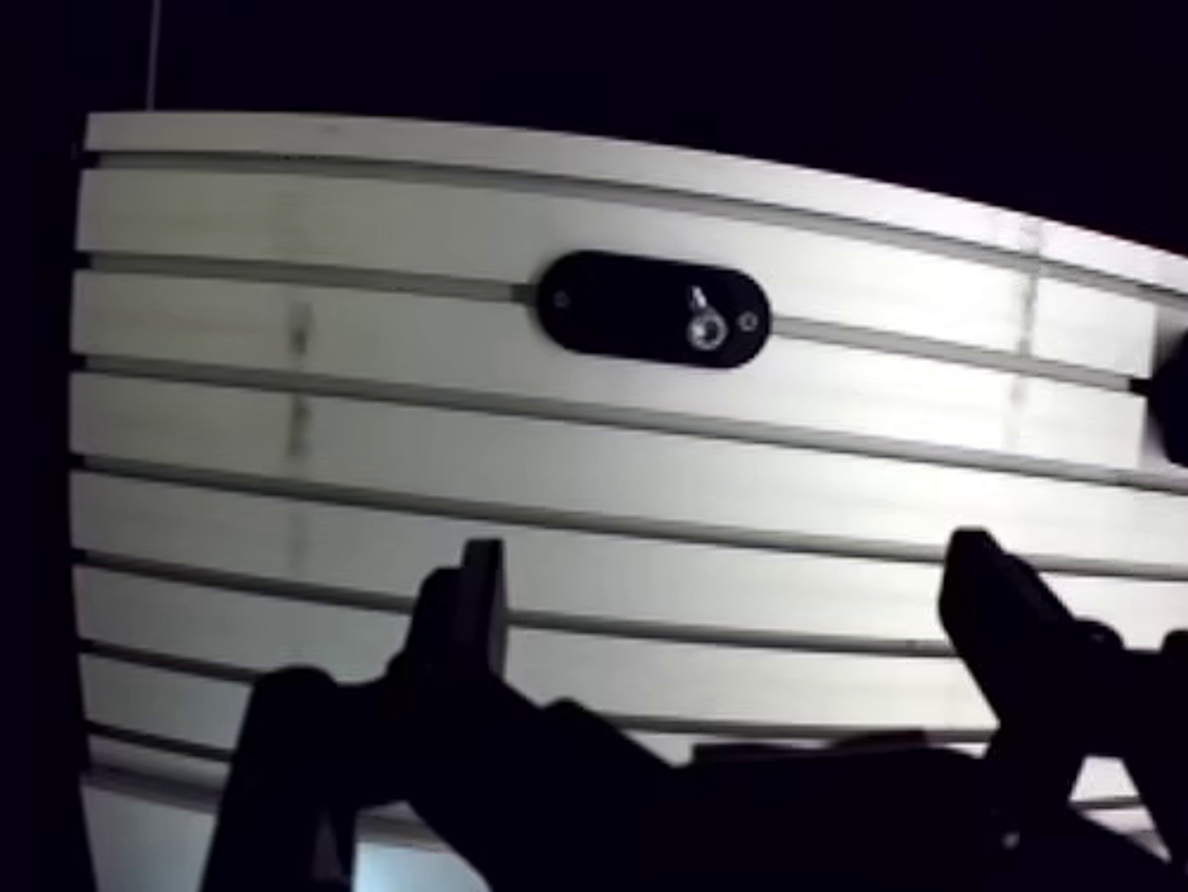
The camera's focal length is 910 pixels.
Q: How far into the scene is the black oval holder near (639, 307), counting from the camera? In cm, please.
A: Roughly 39.0 cm
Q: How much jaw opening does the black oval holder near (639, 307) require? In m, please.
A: Roughly 0.044 m
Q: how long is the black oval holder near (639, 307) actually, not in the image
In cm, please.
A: Roughly 10.3 cm
